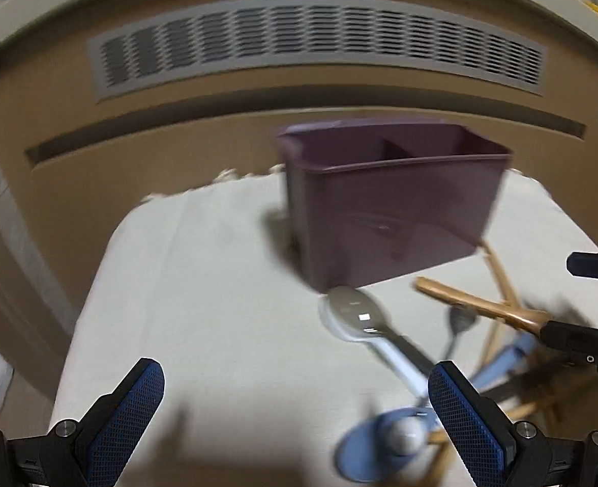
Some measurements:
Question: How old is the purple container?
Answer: I can't tell its age from the photo.

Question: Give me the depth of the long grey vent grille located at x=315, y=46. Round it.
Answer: Approximately 27 cm

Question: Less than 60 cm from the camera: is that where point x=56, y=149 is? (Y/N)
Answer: Y

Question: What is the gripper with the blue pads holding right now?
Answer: Nothing, it is open

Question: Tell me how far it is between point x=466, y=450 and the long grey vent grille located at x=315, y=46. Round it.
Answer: Approximately 33 cm

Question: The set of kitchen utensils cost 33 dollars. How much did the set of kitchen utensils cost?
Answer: The set of kitchen utensils cost 33 dollars.

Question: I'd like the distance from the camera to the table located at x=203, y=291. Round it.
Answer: Approximately 23 cm

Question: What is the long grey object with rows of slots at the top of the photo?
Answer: A vent grille

